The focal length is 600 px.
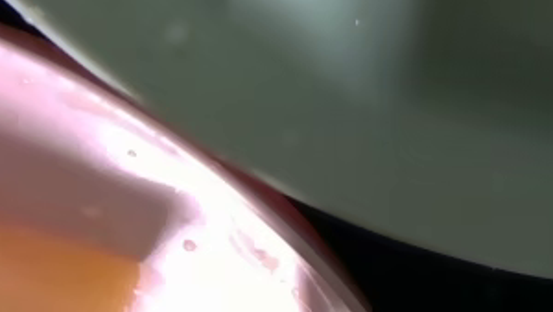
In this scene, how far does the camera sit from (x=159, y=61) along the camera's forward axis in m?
0.075

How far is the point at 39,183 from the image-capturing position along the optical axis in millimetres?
106

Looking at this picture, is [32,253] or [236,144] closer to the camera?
[236,144]

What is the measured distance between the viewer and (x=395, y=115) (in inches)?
3.12

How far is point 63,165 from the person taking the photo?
0.341ft

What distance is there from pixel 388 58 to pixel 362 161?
0.047 feet

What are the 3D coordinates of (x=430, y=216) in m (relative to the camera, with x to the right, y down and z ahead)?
(0.021, 0.008, 0.078)

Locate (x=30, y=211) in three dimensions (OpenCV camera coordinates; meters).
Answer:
(-0.041, 0.009, 0.108)

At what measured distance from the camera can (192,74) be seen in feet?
0.250

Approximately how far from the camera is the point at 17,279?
0.341 ft

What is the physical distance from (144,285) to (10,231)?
24 mm

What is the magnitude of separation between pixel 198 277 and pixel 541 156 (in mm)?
60

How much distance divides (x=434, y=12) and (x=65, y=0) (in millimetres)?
44

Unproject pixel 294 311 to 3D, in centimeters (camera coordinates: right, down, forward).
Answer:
(0.3, 2.7, 10.3)

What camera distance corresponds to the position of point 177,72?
7.5 cm

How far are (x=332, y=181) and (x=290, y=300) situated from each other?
32 millimetres

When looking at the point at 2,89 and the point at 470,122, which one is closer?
the point at 470,122

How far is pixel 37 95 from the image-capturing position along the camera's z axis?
97 mm

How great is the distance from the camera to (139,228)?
4.11 inches
